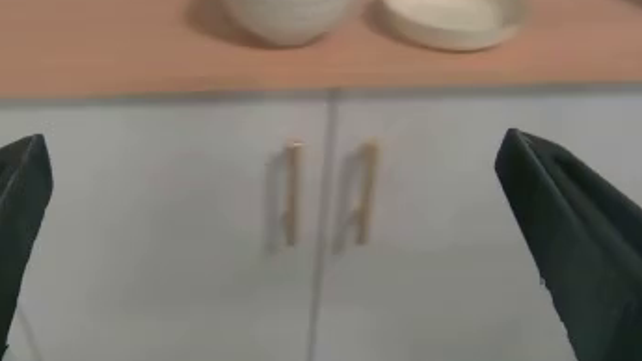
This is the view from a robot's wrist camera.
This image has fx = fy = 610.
I'd like to know the distance between the bench at (67, 6) and the cupboard doors at (309, 192). [inches] Answer in JSON.
Answer: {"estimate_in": 13.3}
Out of pixel (114, 356) and the bench at (67, 6), which is closer in? Answer in JSON.
Answer: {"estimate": "bench at (67, 6)"}
how far away is the cupboard doors at (309, 192) from the camera in this shot
[inches] Answer in JSON.
Answer: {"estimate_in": 26.3}
Has pixel (274, 56) got more than 13 inches of space between it and the camera? Answer in JSON.
Answer: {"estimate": true}
So how far away from us is pixel (315, 149) in this picture in inches? Answer in JSON.
Answer: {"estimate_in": 24.8}
Is pixel (283, 337) nearer the camera than pixel (555, 62), or is it the reverse? Answer in JSON.
Answer: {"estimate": "pixel (555, 62)"}
For this image, determine the depth of pixel (428, 347). [inches] Answer in JSON.
Answer: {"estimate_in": 34.9}
